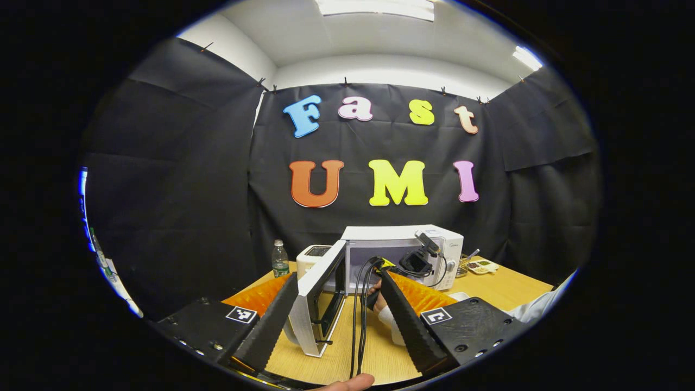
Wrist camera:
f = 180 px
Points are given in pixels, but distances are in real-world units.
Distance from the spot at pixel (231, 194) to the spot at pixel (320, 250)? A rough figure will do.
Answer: Measured point to point, the spot at pixel (320, 250) and the spot at pixel (231, 194) are 0.58 m apart.
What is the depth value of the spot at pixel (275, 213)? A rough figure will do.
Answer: By my estimate, the spot at pixel (275, 213) is 0.88 m from the camera.
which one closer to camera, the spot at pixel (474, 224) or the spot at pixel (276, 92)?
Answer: The nearer to the camera, of the spot at pixel (474, 224) and the spot at pixel (276, 92), is the spot at pixel (474, 224).
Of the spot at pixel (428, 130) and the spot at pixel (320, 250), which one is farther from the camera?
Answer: In terms of distance to the camera, between the spot at pixel (320, 250) and the spot at pixel (428, 130) the larger belongs to the spot at pixel (428, 130).
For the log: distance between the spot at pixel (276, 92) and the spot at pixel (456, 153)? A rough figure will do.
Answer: distance from the spot at pixel (276, 92) to the spot at pixel (456, 153) is roughly 1.34 m
